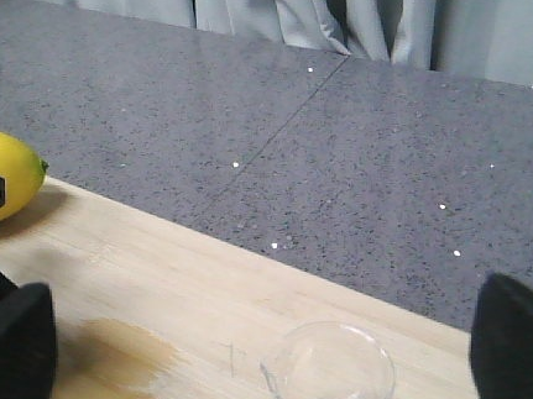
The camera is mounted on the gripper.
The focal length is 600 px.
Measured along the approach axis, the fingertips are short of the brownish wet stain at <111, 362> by 6.4 in.
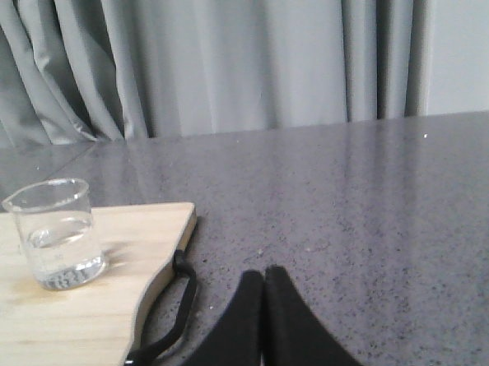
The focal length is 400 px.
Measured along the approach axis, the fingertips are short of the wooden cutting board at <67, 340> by 3.1 in.
